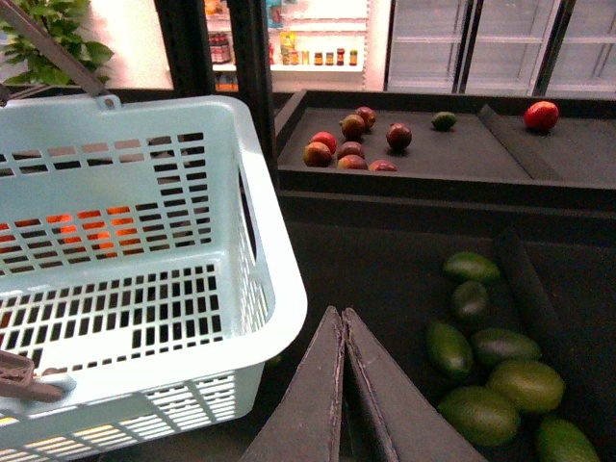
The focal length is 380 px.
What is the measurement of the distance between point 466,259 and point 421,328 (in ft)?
0.574

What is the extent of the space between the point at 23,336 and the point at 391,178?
74.0 cm

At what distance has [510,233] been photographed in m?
0.769

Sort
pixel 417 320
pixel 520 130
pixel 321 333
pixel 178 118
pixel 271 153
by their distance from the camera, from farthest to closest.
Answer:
pixel 520 130
pixel 271 153
pixel 417 320
pixel 178 118
pixel 321 333

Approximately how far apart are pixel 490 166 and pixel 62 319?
105.7 centimetres

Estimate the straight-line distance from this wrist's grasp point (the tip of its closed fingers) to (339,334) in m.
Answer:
0.015

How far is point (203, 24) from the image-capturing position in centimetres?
77.1

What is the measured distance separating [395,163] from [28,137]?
2.962 ft

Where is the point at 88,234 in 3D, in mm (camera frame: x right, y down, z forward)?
(-246, -1, 426)

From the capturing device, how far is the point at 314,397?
6.8cm

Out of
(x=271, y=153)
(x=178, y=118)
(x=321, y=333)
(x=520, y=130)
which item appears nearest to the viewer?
(x=321, y=333)

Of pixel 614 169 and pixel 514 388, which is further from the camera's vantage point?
pixel 614 169

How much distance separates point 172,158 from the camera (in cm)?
39.1

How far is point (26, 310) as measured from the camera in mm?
422

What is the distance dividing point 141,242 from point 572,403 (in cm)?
57.1

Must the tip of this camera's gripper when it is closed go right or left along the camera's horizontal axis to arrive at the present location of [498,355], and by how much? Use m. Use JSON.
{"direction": "right", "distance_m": 0.254}

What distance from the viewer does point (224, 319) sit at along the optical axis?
0.417 metres

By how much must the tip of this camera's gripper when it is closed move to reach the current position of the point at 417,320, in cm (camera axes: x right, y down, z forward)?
(16.7, 11.4, 51.1)

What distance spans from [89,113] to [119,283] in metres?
0.199

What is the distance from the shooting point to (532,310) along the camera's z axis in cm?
61.1

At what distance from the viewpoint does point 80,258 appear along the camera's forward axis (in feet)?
1.465

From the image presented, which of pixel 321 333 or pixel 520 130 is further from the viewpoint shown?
pixel 520 130

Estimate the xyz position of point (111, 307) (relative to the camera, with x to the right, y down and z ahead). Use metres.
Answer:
(-0.221, 0.081, 0.428)

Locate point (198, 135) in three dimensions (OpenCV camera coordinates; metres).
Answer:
(-0.111, -0.102, 0.390)

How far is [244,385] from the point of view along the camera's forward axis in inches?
10.26

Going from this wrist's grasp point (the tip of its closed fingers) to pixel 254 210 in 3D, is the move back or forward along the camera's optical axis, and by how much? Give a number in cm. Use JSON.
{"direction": "forward", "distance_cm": 15.9}

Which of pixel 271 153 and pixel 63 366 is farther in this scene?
pixel 271 153
